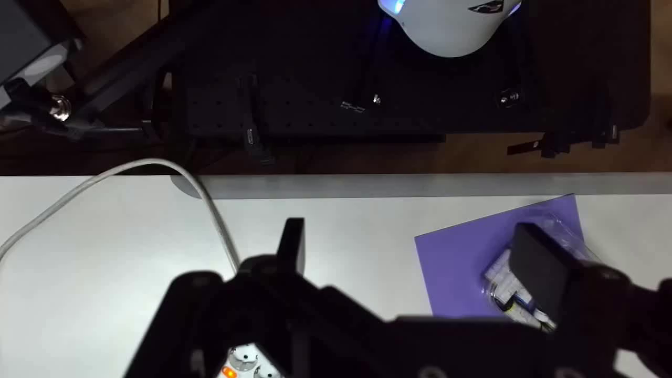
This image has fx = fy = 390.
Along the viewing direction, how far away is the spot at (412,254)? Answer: 574 millimeters
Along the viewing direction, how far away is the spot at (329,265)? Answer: 564 millimeters
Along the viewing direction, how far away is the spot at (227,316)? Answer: 110 millimeters
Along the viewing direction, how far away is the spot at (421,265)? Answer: 574 millimeters
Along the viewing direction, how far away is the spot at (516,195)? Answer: 584 millimeters
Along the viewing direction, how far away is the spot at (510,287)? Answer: 541 millimeters
